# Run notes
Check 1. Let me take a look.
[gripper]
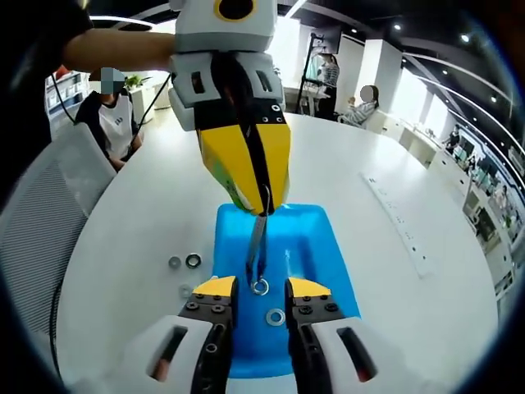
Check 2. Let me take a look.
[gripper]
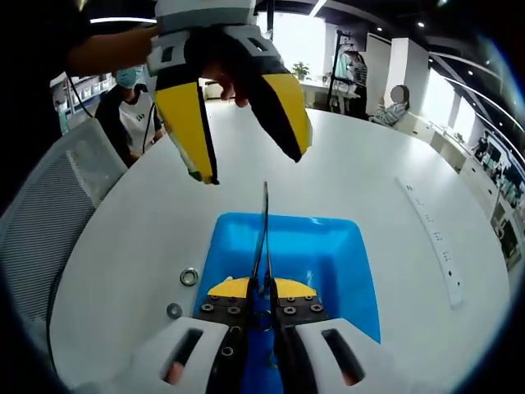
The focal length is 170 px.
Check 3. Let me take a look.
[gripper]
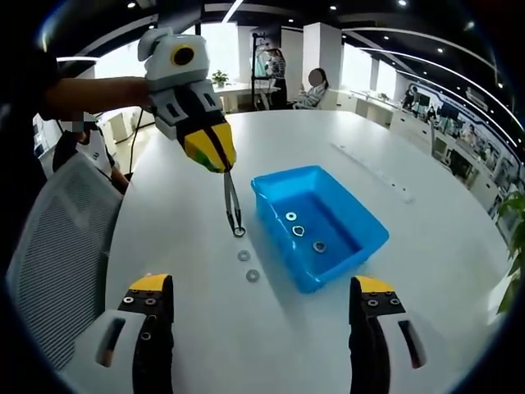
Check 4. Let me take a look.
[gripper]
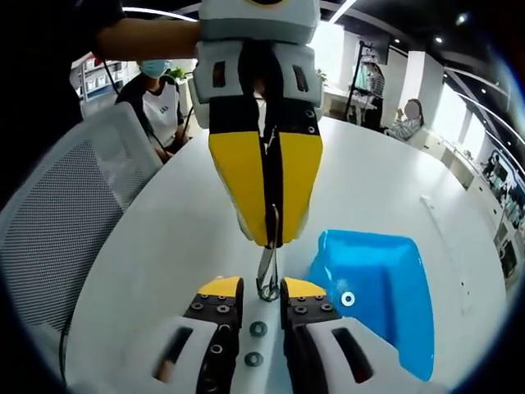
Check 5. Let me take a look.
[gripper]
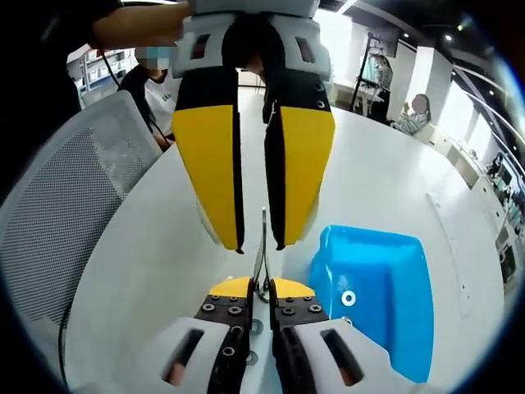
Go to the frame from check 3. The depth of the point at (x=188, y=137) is 14 centimetres.
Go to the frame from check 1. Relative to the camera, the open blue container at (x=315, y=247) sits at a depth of 20 centimetres.
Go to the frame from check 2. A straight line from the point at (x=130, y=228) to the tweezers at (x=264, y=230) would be 19 centimetres long.
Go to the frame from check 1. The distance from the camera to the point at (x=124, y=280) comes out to 14 centimetres.
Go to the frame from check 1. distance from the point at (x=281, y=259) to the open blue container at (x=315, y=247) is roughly 4 centimetres
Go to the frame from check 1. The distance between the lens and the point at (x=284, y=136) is 9 centimetres.
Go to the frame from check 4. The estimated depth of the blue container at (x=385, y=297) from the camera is 14 centimetres.
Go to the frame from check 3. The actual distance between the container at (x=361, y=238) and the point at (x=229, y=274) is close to 18 centimetres.
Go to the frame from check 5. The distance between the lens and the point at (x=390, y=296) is 13 centimetres.
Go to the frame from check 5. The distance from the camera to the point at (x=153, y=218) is 18 centimetres.
